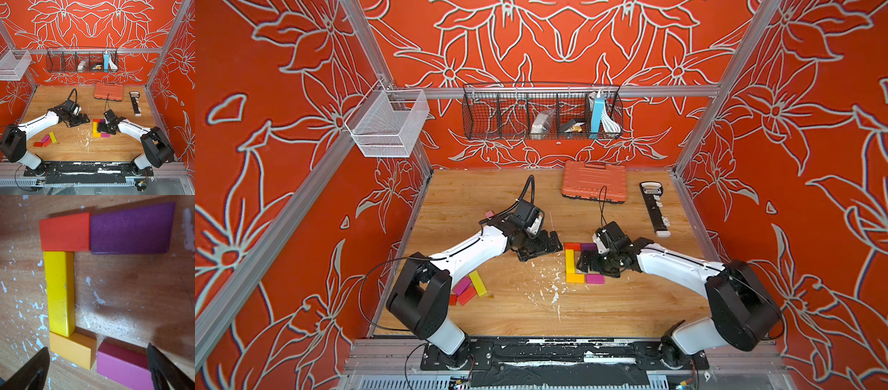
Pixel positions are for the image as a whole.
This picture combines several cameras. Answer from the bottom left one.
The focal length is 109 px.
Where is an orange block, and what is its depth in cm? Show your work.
Pixel: (71, 348)
Edge pixels: (66, 358), (77, 333)
Apparent size = √((77 − 66)² + (358 − 333)²) = 27 px
Actual size ≈ 3.3 cm
Depth = focal length × actual size ÷ apparent size = 109 × 3.3 ÷ 27 = 13.3 cm
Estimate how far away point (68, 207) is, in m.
0.111
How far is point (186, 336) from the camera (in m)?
0.091
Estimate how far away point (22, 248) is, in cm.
15.0
